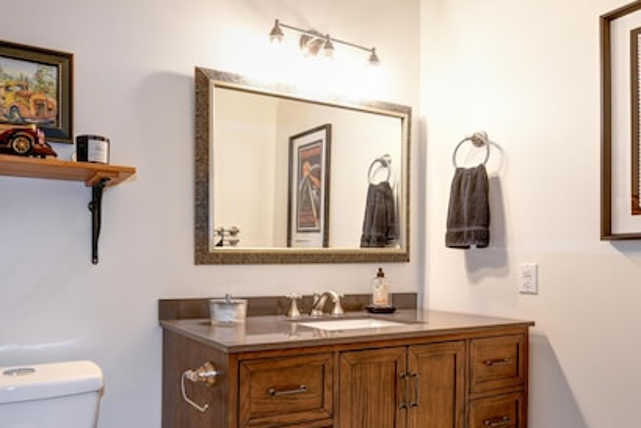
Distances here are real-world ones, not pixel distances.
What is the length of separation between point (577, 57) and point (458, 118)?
1.71ft

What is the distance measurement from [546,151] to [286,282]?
1121 mm

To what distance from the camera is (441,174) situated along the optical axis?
8.06 ft

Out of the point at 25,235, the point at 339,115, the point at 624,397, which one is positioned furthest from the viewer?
the point at 339,115

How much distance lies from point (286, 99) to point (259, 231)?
0.56m

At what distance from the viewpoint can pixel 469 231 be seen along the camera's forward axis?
2142mm

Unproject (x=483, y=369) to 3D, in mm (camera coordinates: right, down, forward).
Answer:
(573, 561, 1836)

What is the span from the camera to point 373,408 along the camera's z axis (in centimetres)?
153

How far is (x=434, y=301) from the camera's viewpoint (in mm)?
2417

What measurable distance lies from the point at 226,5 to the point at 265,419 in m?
1.56

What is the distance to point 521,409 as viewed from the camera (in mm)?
1963

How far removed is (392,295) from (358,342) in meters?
0.90

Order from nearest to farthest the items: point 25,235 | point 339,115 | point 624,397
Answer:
point 25,235
point 624,397
point 339,115

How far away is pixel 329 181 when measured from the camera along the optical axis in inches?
86.7

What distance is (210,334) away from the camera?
143 centimetres

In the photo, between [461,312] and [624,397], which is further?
[461,312]

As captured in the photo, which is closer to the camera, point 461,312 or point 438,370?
point 438,370

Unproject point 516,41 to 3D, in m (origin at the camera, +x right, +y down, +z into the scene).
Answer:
(0.77, -0.69, 2.19)

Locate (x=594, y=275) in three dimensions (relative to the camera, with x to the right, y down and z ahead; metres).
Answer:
(0.94, 0.22, 1.88)

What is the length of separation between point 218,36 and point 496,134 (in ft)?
3.98

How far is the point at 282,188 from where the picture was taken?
2.05 metres

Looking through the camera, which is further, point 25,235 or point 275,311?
point 275,311

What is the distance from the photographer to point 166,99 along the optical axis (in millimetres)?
1805
